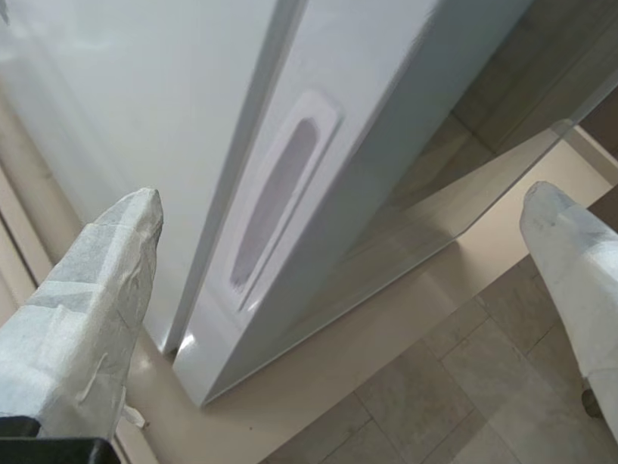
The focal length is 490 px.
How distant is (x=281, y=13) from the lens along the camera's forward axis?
0.510 ft

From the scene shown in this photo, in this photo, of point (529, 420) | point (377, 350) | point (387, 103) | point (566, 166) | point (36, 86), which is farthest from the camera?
point (529, 420)

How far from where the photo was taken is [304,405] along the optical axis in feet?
1.431

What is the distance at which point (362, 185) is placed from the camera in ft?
0.661

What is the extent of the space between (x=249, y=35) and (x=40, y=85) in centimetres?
29.0

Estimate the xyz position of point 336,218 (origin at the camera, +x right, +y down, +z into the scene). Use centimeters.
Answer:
(1.2, -0.6, 21.5)

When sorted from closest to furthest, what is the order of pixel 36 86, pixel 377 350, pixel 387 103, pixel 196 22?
pixel 387 103
pixel 196 22
pixel 36 86
pixel 377 350

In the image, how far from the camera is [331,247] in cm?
24.6

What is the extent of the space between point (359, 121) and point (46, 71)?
0.989ft

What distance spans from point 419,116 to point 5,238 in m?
0.367

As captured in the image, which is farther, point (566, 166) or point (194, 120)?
point (566, 166)

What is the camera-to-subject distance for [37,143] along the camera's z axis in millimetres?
473

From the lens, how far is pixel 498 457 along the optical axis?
1564mm

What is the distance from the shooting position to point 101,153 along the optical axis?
331mm

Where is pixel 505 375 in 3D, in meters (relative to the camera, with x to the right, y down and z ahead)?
(0.686, 0.503, 1.737)

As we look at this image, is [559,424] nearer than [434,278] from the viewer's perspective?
No

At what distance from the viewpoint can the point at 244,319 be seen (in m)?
0.263

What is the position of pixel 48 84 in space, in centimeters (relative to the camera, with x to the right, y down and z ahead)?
(-19.6, -11.1, 36.6)

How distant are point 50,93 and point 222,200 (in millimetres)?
227

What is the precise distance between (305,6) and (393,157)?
7.0 cm

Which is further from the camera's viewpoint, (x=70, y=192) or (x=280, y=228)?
(x=70, y=192)

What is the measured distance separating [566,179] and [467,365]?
103.2cm

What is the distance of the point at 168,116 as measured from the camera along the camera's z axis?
0.235m
